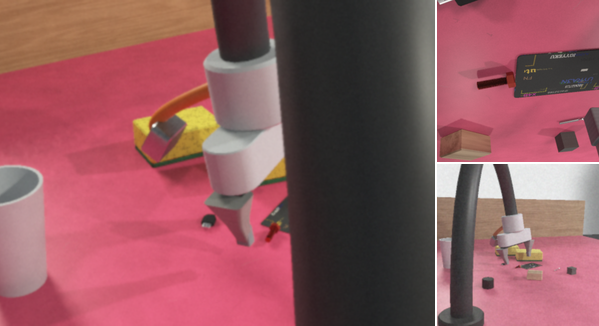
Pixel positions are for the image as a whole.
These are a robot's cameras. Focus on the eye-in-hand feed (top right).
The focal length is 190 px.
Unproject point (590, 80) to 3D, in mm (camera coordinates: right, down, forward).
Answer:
(58, -1, 154)

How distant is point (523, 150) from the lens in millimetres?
327

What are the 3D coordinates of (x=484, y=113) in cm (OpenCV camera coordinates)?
(-3.1, 3.0, 17.9)

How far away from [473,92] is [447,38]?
5.7 cm

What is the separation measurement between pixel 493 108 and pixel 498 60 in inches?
2.65

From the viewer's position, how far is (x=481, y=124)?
0.661 feet

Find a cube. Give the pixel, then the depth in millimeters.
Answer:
[566, 141], 263 millimeters

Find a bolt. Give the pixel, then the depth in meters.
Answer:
(498, 81), 0.128 meters

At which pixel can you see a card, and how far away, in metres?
(571, 71), 0.139 metres

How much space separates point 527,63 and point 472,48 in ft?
0.120

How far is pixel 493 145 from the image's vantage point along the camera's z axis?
0.907ft

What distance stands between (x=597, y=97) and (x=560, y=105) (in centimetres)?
3.6

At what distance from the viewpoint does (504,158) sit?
0.360 metres

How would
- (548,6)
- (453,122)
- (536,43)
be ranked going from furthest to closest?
(453,122) > (536,43) > (548,6)

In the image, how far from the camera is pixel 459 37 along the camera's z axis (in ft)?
0.322

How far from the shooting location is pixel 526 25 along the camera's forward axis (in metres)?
0.098

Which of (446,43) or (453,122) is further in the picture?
(453,122)

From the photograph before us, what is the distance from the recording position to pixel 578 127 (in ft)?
0.867

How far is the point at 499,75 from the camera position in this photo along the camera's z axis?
131mm

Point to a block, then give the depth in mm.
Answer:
(465,145), 196 mm
